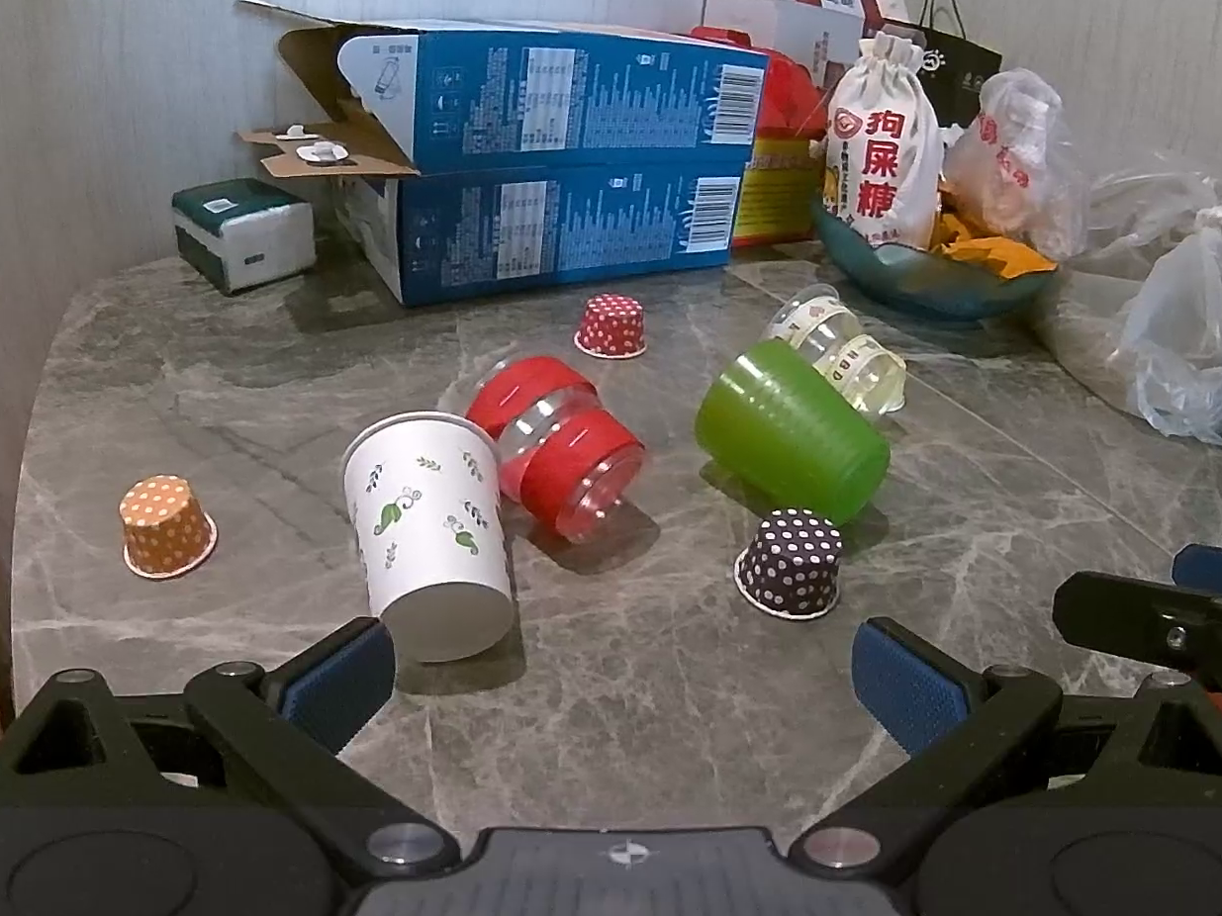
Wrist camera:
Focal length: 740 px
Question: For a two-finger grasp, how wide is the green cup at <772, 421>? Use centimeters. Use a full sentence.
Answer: The breadth of the green cup at <772, 421> is about 6.2cm.

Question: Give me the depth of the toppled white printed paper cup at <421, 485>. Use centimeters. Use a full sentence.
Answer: Measured from the camera, the toppled white printed paper cup at <421, 485> is 26.7cm away.

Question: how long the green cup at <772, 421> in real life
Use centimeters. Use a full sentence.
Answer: The longest measurement of the green cup at <772, 421> is around 9.6cm.

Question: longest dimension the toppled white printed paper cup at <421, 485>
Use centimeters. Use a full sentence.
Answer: The true length of the toppled white printed paper cup at <421, 485>, not its pixel size, is 9.8cm.

